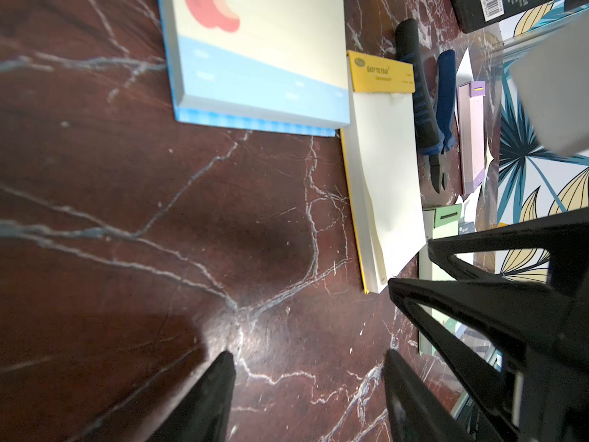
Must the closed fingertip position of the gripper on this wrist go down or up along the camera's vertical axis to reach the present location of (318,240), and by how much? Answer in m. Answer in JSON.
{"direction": "up", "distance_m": 0.039}

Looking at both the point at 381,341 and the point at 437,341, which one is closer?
the point at 437,341

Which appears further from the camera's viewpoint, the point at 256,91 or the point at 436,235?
the point at 436,235

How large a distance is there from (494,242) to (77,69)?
18.5 centimetres

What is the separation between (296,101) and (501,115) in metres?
0.816

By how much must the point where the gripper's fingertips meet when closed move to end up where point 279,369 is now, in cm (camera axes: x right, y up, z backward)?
(-1.2, -2.3, -3.5)

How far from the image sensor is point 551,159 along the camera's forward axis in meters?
0.570

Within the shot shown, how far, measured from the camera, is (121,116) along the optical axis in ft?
0.272

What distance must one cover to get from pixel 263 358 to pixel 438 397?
0.311 m

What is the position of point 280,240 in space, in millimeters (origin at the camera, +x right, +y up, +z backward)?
(-7, -9, -128)

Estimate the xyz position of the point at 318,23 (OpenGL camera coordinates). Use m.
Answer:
(0.012, 0.091, -0.121)

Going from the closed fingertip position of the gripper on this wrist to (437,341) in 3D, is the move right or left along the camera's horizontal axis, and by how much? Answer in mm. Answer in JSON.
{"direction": "right", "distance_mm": 67}

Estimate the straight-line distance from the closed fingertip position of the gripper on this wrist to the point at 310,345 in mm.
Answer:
54

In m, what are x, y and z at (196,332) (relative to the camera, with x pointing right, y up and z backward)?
(-0.039, -0.041, -0.101)

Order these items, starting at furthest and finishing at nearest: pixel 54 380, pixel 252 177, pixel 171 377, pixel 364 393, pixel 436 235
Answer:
pixel 436 235 → pixel 364 393 → pixel 252 177 → pixel 171 377 → pixel 54 380

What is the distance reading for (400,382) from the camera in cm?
7.6

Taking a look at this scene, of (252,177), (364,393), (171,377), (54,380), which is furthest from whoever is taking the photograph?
(364,393)

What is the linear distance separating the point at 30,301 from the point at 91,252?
1.7 cm

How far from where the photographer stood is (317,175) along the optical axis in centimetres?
14.5

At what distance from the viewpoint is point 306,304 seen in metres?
0.142

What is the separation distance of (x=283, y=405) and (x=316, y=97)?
0.150 metres

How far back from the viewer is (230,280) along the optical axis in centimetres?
11.0

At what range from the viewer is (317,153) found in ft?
0.476

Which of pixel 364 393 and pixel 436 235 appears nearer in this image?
pixel 364 393

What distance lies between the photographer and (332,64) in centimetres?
12.9

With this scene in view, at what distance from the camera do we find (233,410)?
112 millimetres

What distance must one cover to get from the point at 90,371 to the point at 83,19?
99mm
